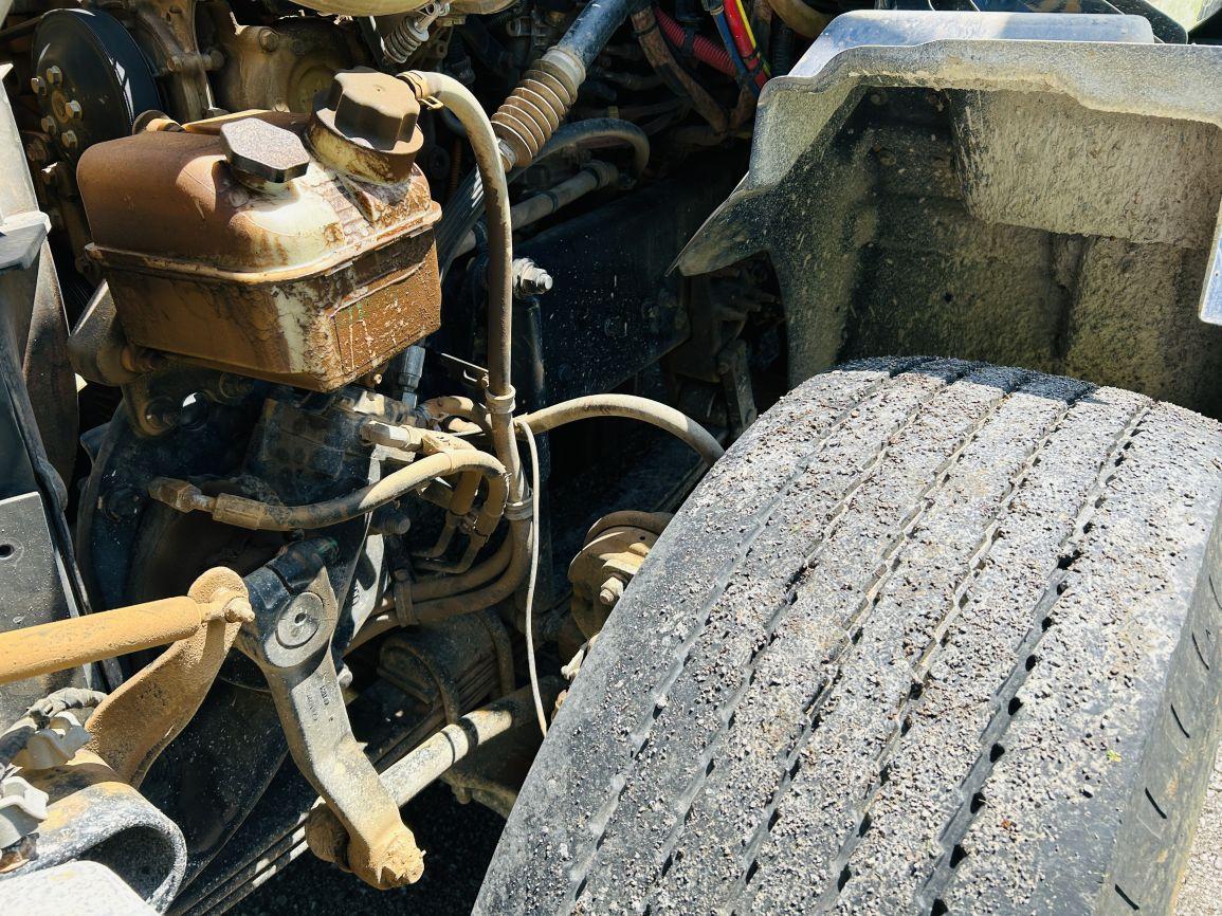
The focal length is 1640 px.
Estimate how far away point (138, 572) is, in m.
1.277
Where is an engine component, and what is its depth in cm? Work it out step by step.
Pixel: (274, 237)
Opposite edges: (88, 246), (431, 227)
Apparent span = √((431 − 88)² + (246 − 227)²) = 344 px
Real span ≈ 24.1 cm
Distance from the camera = focal length × real span / apparent span = 1640 × 24.1 / 344 = 114.9 cm
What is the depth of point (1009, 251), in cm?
137.6
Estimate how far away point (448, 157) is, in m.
1.513
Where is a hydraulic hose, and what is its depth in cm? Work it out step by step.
Pixel: (496, 258)
Opposite edges: (463, 86), (518, 499)
Apparent span = √((518 − 463)² + (499 − 86)²) = 417 px
Real span ≈ 34.2 cm
Distance from the camera = focal length × real span / apparent span = 1640 × 34.2 / 417 = 134.5 cm
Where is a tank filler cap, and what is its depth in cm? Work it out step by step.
Pixel: (367, 126)
Opposite edges: (331, 80), (409, 173)
Apparent span = √((409 − 331)² + (173 − 80)²) = 121 px
Real span ≈ 8.6 cm
Distance from the camera = focal length × real span / apparent span = 1640 × 8.6 / 121 = 116.6 cm
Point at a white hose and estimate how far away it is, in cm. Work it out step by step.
Pixel: (534, 581)
Opposite edges: (525, 424), (544, 736)
Apparent span = √((544 − 525)² + (736 − 424)²) = 313 px
Real span ≈ 27.4 cm
Distance from the camera = focal length × real span / apparent span = 1640 × 27.4 / 313 = 143.6 cm
